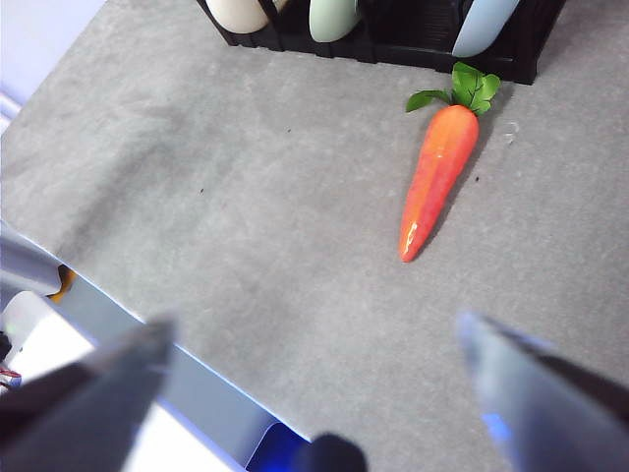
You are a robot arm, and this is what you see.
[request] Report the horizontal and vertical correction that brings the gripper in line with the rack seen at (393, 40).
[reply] Right by 7.6 cm, up by 9.3 cm.
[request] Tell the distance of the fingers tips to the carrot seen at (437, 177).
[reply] 26.8 cm.
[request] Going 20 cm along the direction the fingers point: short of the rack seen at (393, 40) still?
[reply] Yes.
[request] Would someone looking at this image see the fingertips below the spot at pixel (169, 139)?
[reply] Yes.
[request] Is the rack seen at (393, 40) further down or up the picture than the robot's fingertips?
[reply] Up.
